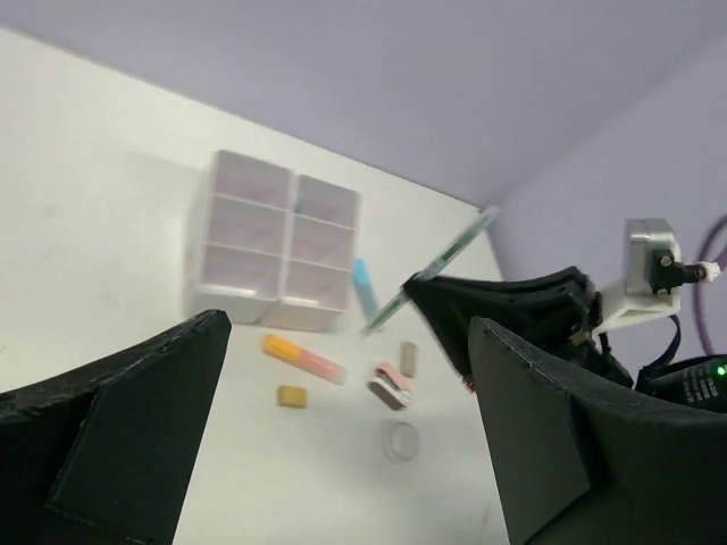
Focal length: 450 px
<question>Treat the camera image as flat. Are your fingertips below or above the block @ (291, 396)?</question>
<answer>Above</answer>
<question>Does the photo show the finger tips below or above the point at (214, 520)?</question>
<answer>Above</answer>
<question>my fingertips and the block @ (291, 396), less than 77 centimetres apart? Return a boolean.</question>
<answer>True</answer>
